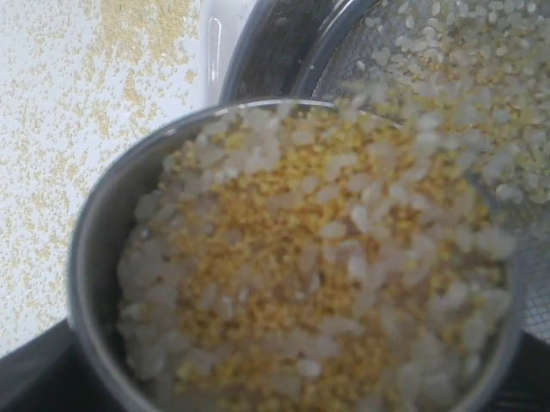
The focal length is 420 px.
depth to the surface at (110,66) (cm):
29
depth to the surface at (388,74) (cm):
17
depth to the surface at (365,89) (cm):
18
